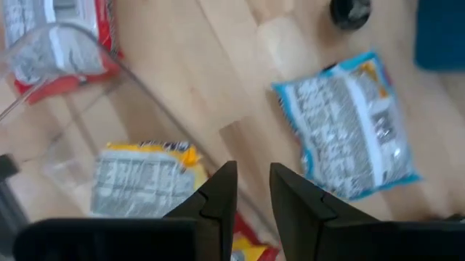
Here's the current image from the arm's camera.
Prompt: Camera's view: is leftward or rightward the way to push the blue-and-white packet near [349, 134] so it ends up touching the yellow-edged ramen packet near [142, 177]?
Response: Leftward

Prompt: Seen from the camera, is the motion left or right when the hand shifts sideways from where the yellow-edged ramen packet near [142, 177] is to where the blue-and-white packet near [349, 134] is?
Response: Right

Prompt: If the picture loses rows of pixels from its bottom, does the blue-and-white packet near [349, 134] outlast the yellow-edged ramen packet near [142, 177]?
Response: Yes

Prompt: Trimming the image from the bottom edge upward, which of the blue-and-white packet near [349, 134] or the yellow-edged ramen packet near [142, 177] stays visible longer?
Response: The blue-and-white packet

